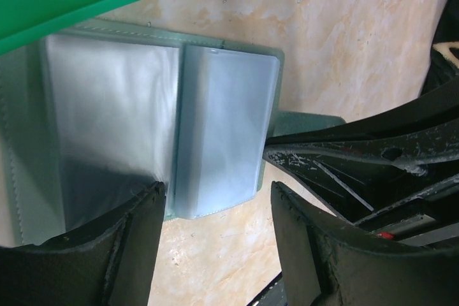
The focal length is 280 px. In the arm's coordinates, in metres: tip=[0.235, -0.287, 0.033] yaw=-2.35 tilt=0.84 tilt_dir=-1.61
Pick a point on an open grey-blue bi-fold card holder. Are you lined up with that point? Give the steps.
Open grey-blue bi-fold card holder: pixel (25, 159)
Spot straight below the gripper: (203, 181)
Gap right in the picture ≈ -0.080 m
Gap up in the picture ≈ 0.029 m
Picture right, in the arm's axes = (cos(yaw), sin(yaw)) = (cos(-2.35), sin(-2.35)) = (-0.703, -0.711)
Picture up, in the arm's axes = (-sin(yaw), cos(yaw)) = (0.711, -0.703)
Move = gap right · picture right + gap up · picture up = -0.080 · (-0.703, -0.711) + 0.029 · (0.711, -0.703) = (0.077, 0.036) m
Goal = tip + move = (0.235, -0.287) + (0.077, 0.036) = (0.312, -0.251) m
Length of the move = √(0.077² + 0.036²) = 0.085 m
Lined up (within 0.02 m)? 0.085 ≥ 0.02, so no
